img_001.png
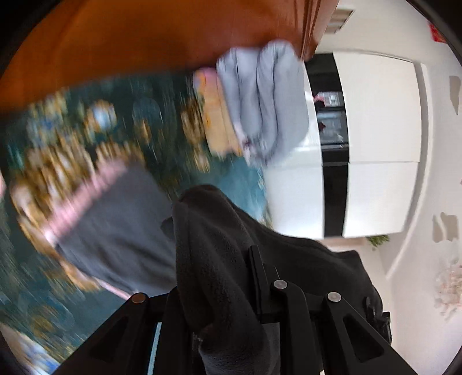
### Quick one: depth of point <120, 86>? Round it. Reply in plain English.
Along the camera's viewing axis, point <120, 86> is 14 in out.

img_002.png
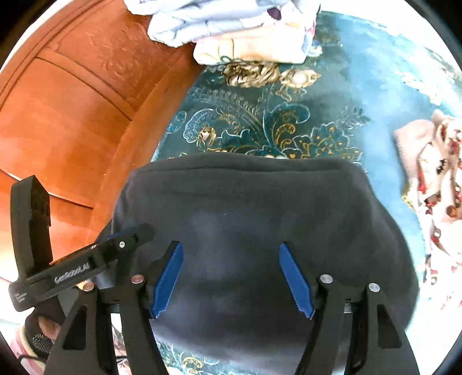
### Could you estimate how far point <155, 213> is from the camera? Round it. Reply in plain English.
In camera coordinates, point <155, 213> has a depth of 8 in.

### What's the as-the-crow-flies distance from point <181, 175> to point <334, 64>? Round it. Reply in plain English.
The estimated distance from point <334, 64> to point <181, 175> is 23 in.

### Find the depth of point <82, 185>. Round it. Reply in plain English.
In camera coordinates, point <82, 185> has a depth of 13 in.

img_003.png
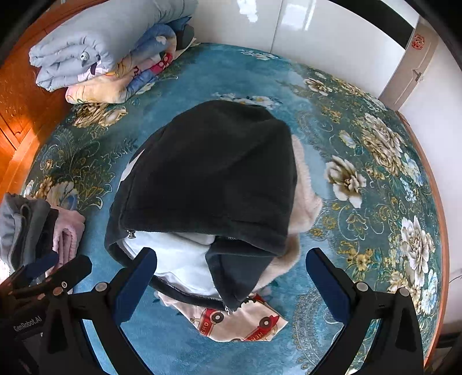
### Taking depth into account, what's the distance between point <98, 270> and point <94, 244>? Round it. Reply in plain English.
distance from point <98, 270> to point <94, 244> is roughly 2 in

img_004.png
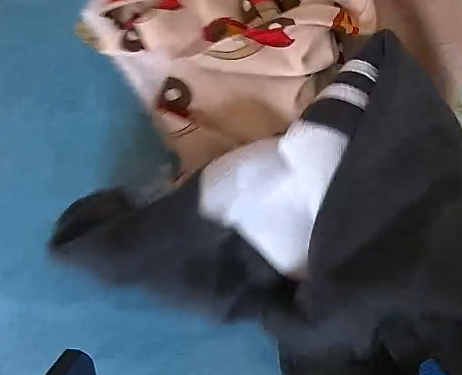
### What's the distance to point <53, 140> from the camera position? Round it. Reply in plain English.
Looking through the camera, point <53, 140> is about 10 in away.

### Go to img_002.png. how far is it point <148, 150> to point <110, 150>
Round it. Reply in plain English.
Taking depth into account, point <148, 150> and point <110, 150> are 5 in apart.

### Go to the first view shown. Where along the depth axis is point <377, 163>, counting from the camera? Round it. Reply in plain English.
The distance between the lens and point <377, 163> is 51 in.

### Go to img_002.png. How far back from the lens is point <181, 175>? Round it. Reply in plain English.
From where the picture was taken, point <181, 175> is about 7 in away.

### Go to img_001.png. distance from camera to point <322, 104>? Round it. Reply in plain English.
In camera coordinates, point <322, 104> has a depth of 49 in.

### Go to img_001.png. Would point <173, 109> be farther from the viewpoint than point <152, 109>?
yes

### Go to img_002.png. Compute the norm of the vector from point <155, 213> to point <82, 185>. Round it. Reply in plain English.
Point <155, 213> and point <82, 185> sit about 12 in from each other.

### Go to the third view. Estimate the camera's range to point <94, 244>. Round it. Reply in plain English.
Point <94, 244> is at a depth of 10 in.

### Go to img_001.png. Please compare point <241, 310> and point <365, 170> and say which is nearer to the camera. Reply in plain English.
Between point <241, 310> and point <365, 170>, the one more in the foreground is point <241, 310>.

